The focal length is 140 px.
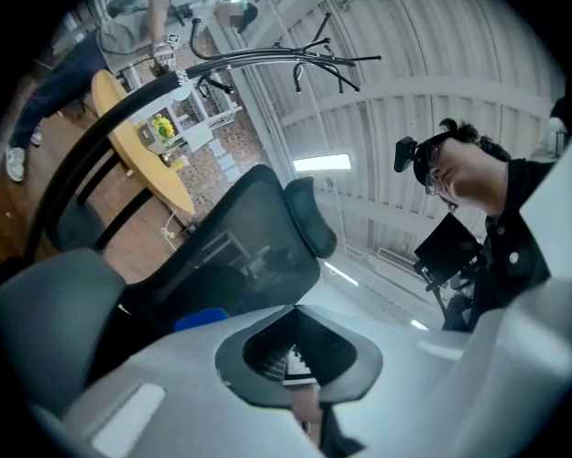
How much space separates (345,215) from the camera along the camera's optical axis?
240.0cm

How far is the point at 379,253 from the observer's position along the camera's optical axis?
201.5cm

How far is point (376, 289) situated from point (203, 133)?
3.64 m

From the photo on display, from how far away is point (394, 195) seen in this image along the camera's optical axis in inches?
58.22

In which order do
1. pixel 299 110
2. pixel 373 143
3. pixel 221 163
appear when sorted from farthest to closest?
pixel 221 163
pixel 299 110
pixel 373 143

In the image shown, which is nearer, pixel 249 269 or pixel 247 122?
pixel 249 269

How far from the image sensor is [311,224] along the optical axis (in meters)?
0.49

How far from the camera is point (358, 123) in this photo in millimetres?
1299

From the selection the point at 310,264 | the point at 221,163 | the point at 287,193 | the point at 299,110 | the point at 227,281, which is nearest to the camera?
the point at 227,281

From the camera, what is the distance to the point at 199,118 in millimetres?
1565

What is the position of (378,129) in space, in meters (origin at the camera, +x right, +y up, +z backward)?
(1.013, 1.111, -1.180)

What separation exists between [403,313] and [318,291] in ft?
7.11

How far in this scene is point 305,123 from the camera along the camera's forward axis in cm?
175.4

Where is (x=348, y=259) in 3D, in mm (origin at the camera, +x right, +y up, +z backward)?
(1359, -652, -2797)

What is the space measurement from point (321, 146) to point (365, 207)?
43.88 inches

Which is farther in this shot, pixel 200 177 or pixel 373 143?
pixel 200 177

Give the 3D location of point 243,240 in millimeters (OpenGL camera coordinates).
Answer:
(-107, -30, -340)

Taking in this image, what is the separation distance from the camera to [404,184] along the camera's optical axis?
4.212 feet

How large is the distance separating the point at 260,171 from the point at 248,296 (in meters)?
0.34

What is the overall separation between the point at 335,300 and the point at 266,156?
373.3 cm

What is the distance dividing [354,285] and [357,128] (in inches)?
132.14

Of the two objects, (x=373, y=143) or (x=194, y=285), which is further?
(x=373, y=143)

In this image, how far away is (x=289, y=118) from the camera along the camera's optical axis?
6.147 ft
